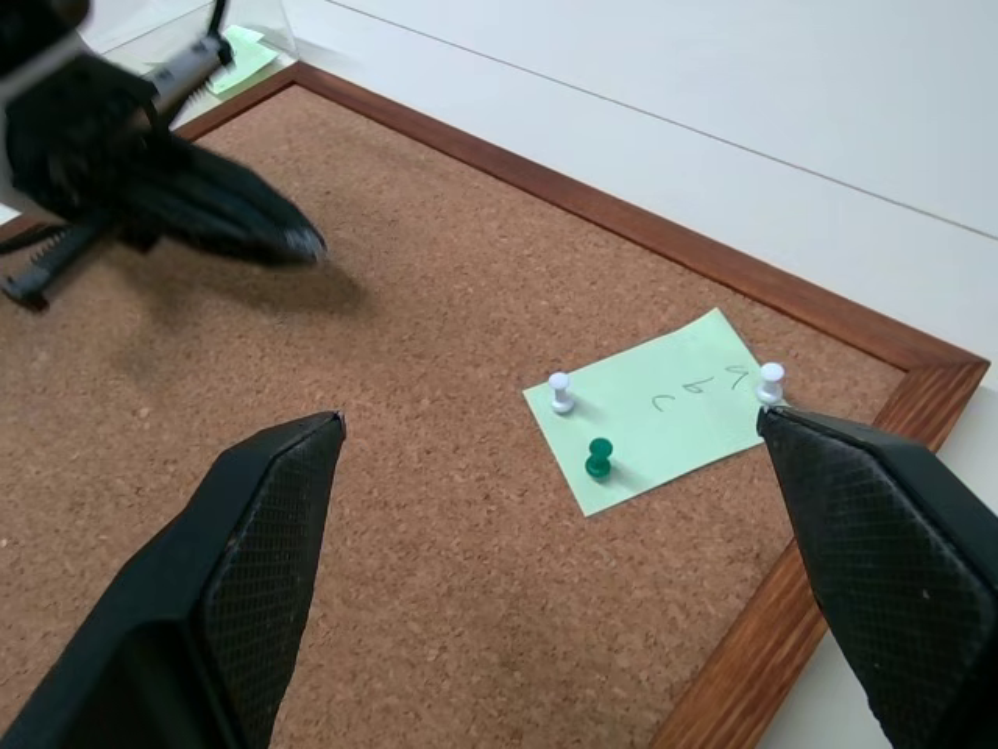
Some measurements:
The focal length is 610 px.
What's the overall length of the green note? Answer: 0.077 m
